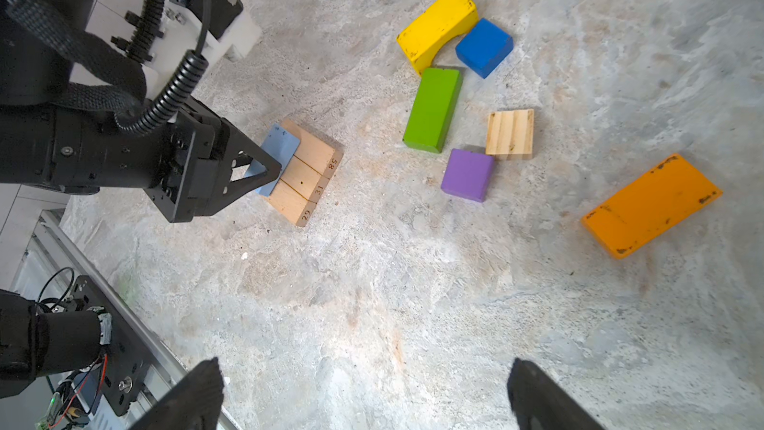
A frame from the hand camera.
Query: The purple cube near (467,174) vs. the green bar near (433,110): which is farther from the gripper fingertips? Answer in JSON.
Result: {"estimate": "green bar"}
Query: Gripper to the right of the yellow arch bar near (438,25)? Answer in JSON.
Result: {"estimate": false}
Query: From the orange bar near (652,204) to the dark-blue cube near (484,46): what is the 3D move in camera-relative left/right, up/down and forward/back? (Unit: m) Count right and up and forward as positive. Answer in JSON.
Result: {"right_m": -0.07, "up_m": 0.11, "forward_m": 0.06}
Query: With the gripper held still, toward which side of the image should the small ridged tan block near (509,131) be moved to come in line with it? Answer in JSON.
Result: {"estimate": "left"}
